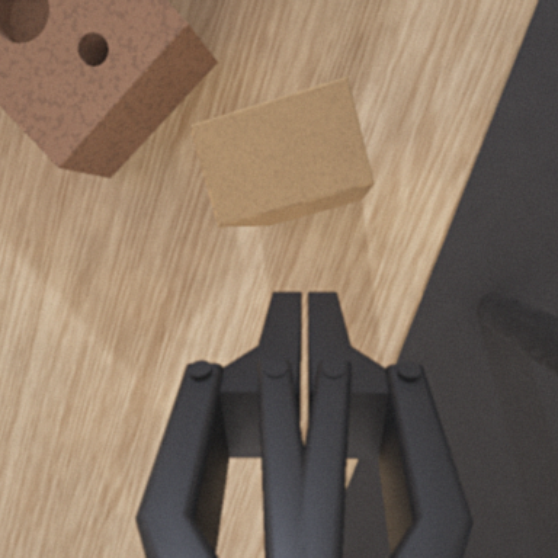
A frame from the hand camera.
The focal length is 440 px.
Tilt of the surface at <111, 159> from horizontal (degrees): 90
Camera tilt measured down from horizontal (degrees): 79
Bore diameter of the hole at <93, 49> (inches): 0.6
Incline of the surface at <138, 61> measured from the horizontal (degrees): 0
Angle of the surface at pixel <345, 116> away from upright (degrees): 90
